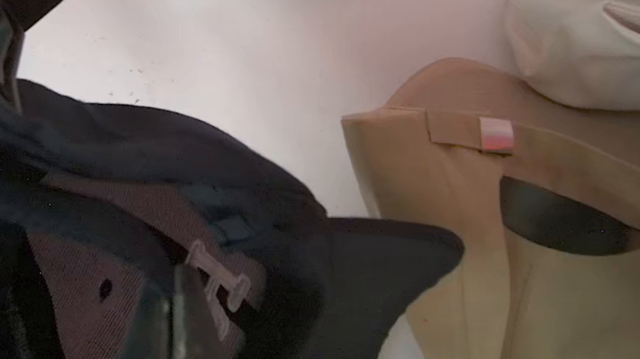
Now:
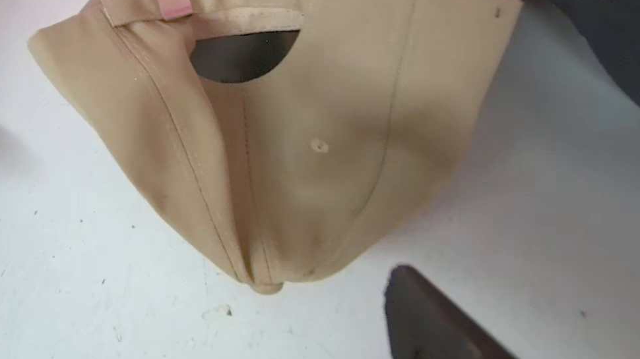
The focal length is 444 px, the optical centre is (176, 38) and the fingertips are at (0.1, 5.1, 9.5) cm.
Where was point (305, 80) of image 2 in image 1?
[636, 299]
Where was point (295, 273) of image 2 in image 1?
out of view
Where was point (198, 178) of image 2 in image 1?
[468, 326]
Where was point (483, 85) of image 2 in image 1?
out of view
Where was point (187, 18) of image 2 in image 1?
[505, 157]
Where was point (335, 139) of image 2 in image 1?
out of view
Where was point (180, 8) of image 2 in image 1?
[503, 145]
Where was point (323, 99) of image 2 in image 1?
out of view
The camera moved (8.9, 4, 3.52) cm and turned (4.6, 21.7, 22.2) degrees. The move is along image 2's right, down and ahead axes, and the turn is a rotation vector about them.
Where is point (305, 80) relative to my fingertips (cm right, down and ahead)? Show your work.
Same point in image 1: (636, 299)
Lens distortion: small
With the camera's turn undone = (636, 299) rotated by (-4.6, -21.7, -22.2) degrees = (436, 148)
Disparity in x = 436 - 305 = 131 px
Pixels from centre = 436 - 176 = 260 px
Depth = (focal length × move right - pixels from centre × move ahead) / disparity = (444 × 8.9 - 260 × 3.52) / 131 = (3951.6 - 915.2) / 131 = 3036.4 / 131 = 23.2 cm
Right of the camera = (x - centre x) × depth / focal length = (305 - 176) × 23.2 / 444 = 6.7 cm
Down from the camera = (y - centre y) × depth / focal length = (80 - 38) × 23.2 / 444 = 2.2 cm
From the fingertips = (right, down, depth) - fingertips = (6.7, 2.2, 23.2) - (0.1, 5.1, 9.5) = (6.6, -2.9, 13.7) cm
Would the fingertips close on that exact spot? no
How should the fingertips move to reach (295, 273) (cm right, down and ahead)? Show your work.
Same point in image 1: out of view, so can't triangulate
Depth ≈ 20.6 cm
Right of the camera ≈ 5.5 cm
Down from the camera ≈ 10.2 cm
From the fingertips = (right, down, depth) - fingertips = (5.5, 10.2, 20.6) - (0.1, 5.1, 9.5) = (5.4, 5.1, 11.1) cm
Would the fingertips close on that exact spot? no
